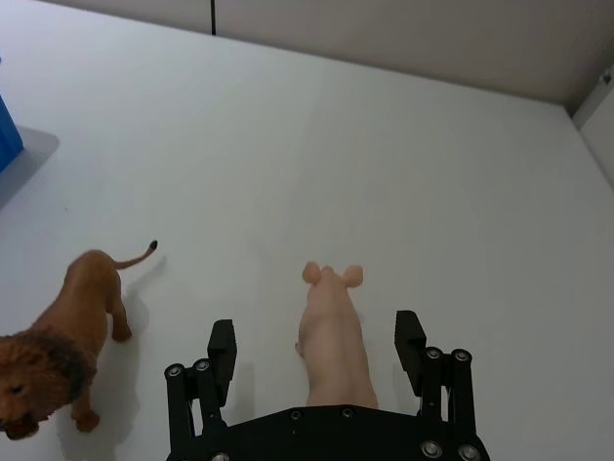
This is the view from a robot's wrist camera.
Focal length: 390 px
The surface at column 52, row 173 is how far from the camera (centimeters)? Answer: ~26 cm
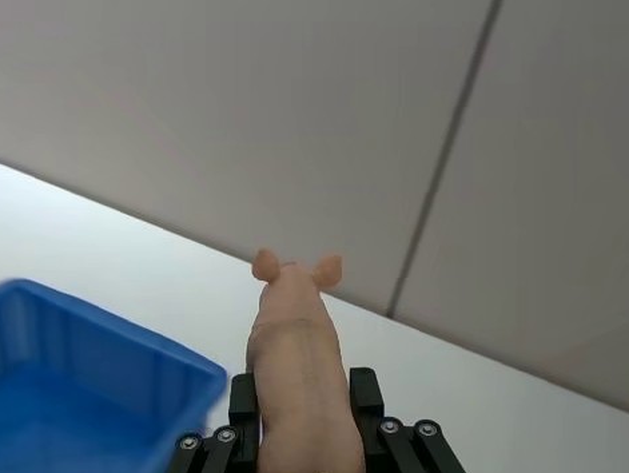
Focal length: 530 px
The surface at column 585, row 465 is how far from the camera (centimeters)? Answer: ~41 cm
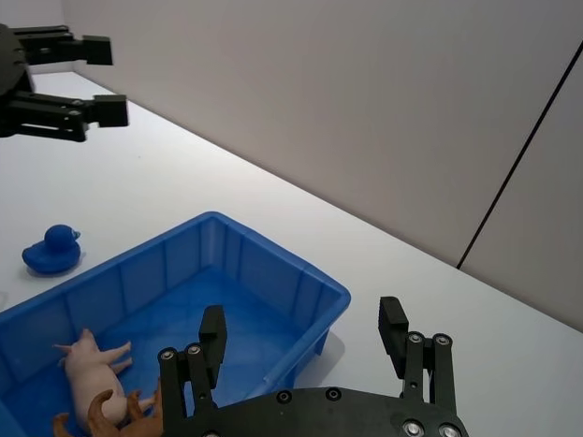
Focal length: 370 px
The surface at column 461, row 32 is how far from the camera (centimeters)? Answer: ~39 cm
